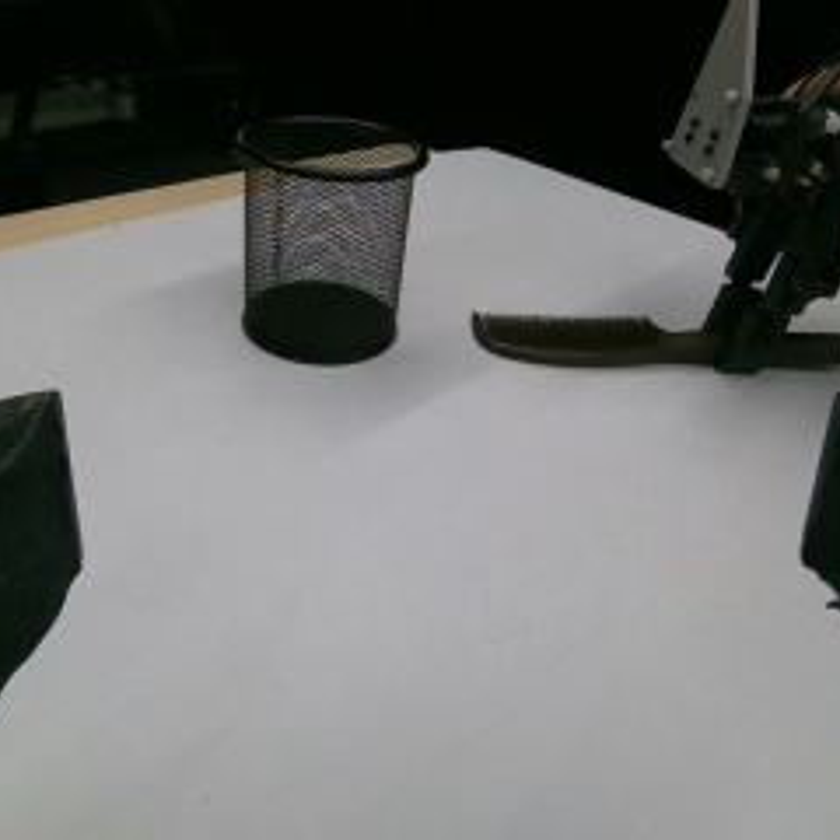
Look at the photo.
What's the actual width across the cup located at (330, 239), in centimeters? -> 7.4
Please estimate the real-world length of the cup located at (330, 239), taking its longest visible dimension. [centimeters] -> 12.8
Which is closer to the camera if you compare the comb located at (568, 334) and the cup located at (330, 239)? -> cup
